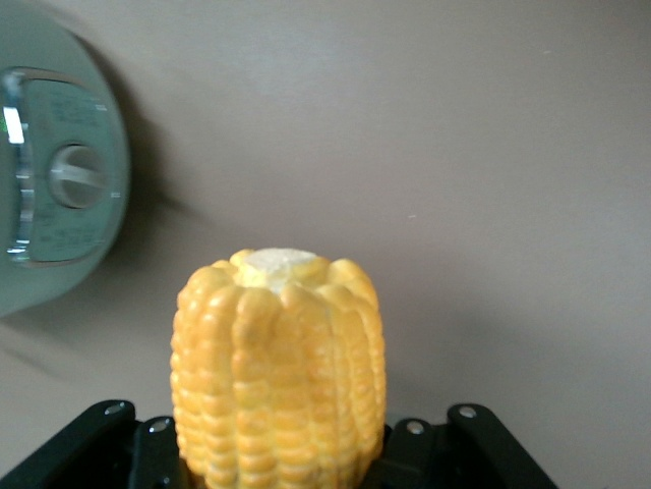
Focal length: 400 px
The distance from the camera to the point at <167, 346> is 0.35 m.
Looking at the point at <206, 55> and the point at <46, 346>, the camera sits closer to the point at <206, 55>.
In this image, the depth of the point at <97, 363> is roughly 0.37 m.
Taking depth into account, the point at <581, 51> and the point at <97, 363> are 0.47 m apart.
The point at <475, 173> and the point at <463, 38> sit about 0.10 m from each other.
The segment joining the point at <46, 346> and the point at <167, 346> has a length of 0.13 m.
